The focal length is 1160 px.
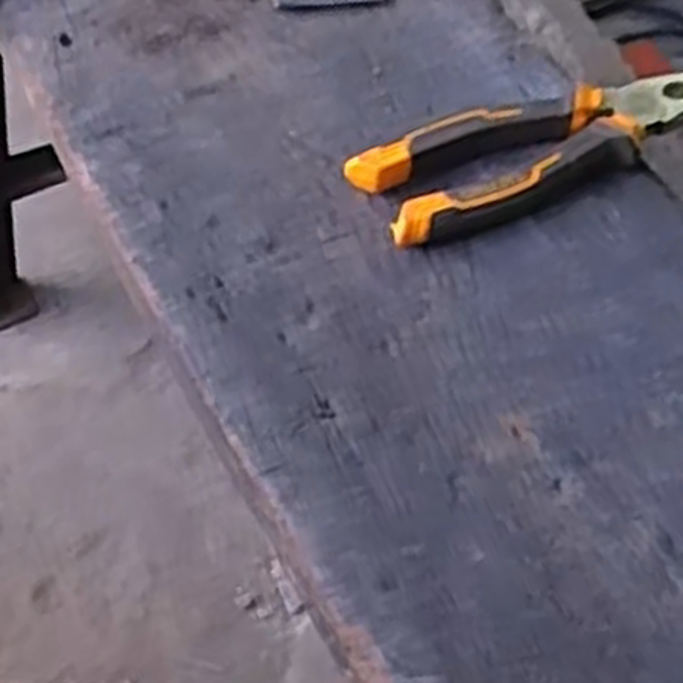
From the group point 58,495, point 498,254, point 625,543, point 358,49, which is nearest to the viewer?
point 625,543

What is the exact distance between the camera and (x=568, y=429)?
476 mm

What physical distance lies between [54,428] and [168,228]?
45.4 centimetres

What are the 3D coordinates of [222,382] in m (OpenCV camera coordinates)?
(-0.050, 0.017, 0.483)

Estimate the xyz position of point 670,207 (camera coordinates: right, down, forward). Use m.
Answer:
(0.155, -0.063, 0.543)

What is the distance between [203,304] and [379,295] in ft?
0.256

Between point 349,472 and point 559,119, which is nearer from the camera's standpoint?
point 349,472

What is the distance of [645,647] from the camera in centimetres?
42.1

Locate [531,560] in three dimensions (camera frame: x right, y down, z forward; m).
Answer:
(0.073, 0.084, 0.441)

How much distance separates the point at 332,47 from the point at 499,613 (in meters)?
0.317

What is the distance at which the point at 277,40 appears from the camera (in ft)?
1.998

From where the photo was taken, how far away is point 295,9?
62.1 cm

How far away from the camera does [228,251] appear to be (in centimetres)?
52.3

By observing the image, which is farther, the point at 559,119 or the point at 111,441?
the point at 111,441

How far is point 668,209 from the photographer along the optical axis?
0.542 metres

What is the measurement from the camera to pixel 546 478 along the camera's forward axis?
0.463m

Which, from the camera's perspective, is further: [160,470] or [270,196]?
[160,470]

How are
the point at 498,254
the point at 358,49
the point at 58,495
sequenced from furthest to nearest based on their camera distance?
the point at 58,495 > the point at 358,49 > the point at 498,254

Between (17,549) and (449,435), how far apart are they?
517 mm

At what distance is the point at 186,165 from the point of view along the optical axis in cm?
55.4

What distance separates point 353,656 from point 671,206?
265 millimetres

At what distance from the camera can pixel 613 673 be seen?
0.415 m

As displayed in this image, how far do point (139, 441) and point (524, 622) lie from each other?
0.554 m
